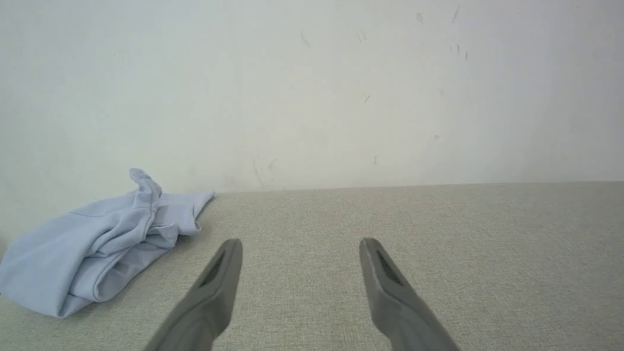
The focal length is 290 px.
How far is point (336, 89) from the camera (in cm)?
56.4
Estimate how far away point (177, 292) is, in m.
0.298
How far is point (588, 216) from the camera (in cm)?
39.4
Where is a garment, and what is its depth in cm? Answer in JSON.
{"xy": [69, 264], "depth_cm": 27.0}
